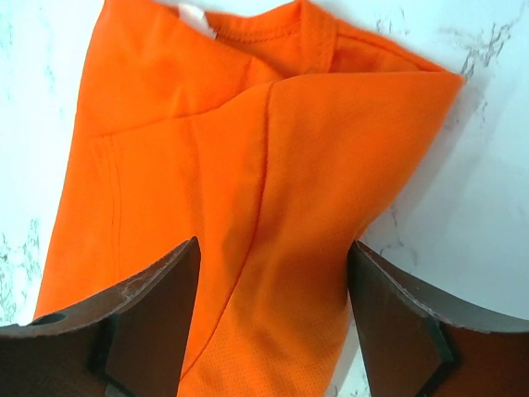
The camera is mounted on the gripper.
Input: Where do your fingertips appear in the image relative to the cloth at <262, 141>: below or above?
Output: Below.
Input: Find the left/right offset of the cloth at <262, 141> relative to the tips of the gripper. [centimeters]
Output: Left by 0.3 centimetres.
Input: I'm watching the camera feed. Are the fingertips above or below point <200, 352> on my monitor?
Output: Above.
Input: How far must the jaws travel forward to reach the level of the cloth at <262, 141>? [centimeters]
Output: Approx. 3.1 centimetres.
